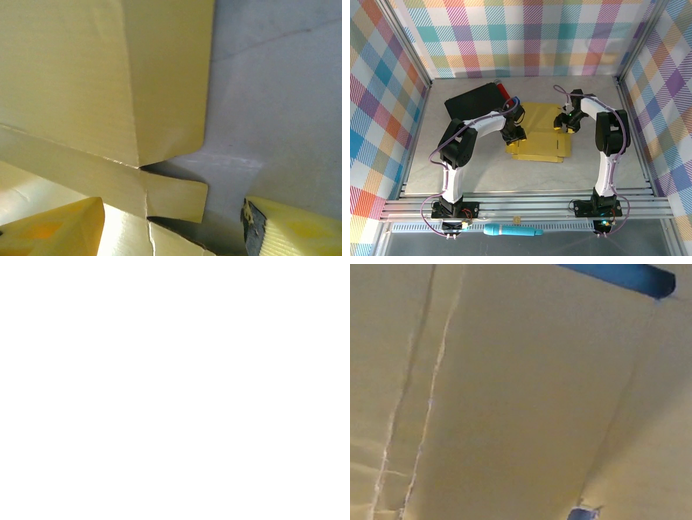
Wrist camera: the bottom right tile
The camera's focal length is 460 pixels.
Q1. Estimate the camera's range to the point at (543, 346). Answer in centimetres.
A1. Roughly 7.9 cm.

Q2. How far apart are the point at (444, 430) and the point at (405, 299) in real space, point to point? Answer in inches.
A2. Roughly 0.9 in.

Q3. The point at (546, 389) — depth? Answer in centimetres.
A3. Roughly 8.2 cm.

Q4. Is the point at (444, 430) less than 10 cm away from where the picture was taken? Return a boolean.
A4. True

